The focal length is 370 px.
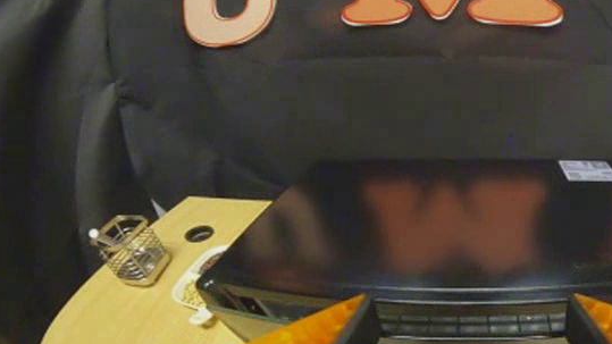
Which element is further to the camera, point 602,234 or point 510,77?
point 510,77

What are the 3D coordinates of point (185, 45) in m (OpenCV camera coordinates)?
(-0.325, -0.331, 0.829)

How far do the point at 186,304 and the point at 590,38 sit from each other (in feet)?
2.61

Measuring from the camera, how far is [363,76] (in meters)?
0.66

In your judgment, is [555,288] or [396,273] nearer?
[555,288]

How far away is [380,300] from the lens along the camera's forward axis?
0.17 meters

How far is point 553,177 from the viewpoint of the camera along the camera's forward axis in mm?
266

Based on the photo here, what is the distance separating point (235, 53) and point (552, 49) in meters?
0.63

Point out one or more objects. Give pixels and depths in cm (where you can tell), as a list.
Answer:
- wire basket [132, 251]
- white plate [194, 287]
- black toaster oven [472, 227]: 22.0 cm

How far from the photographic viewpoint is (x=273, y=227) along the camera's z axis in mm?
272

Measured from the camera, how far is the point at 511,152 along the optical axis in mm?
586

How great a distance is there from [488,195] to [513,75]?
397mm

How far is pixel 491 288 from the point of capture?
0.16 m

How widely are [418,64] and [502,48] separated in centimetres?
14.9

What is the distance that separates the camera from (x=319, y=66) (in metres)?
0.69

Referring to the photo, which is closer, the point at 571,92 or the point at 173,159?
the point at 571,92

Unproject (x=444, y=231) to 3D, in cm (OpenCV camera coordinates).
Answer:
(8.7, 4.4, 22.3)

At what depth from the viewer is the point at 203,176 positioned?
965mm
